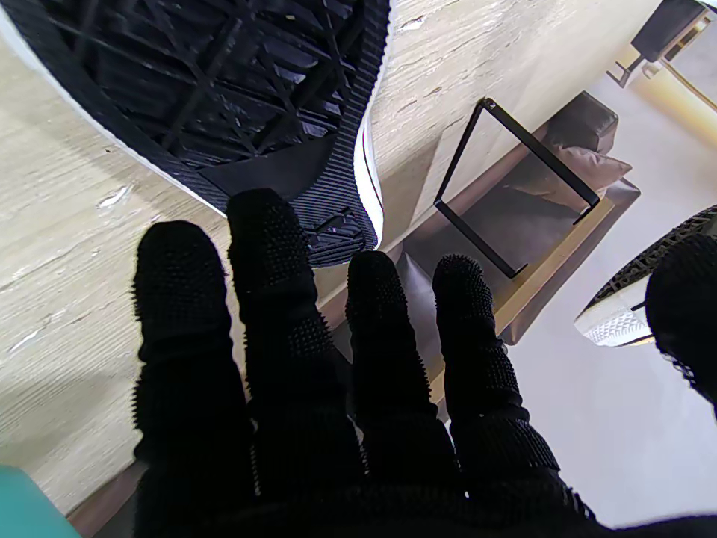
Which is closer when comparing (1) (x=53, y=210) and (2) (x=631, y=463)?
(1) (x=53, y=210)

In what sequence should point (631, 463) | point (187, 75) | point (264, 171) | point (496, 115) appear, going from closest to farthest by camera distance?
1. point (187, 75)
2. point (264, 171)
3. point (496, 115)
4. point (631, 463)

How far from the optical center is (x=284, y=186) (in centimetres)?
15.2

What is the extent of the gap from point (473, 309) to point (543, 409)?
46.0cm

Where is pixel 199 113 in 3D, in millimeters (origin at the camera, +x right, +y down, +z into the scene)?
(-42, -42, 112)

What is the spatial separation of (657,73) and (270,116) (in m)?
0.989

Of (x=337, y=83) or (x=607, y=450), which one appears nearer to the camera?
(x=337, y=83)

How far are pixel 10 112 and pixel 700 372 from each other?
0.586 ft

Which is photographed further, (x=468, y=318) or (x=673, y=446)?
(x=673, y=446)

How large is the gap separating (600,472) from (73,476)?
0.536 meters

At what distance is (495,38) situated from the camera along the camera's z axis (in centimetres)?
31.7

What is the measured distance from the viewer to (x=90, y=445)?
34.1cm

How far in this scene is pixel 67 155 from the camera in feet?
0.478

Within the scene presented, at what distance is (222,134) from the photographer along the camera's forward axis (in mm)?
121

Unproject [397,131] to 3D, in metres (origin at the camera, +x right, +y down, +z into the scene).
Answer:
(0.032, -0.108, 0.318)

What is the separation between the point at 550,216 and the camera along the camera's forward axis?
622 mm

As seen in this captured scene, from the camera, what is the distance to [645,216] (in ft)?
2.095

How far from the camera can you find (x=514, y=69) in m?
0.402

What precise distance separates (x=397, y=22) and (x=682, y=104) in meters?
0.871

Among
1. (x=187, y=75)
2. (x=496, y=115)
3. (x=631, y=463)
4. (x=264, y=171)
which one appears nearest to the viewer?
(x=187, y=75)

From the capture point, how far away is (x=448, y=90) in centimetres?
32.7

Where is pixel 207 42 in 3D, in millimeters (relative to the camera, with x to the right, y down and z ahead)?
(-34, -51, 95)

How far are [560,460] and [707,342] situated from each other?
19.41 inches
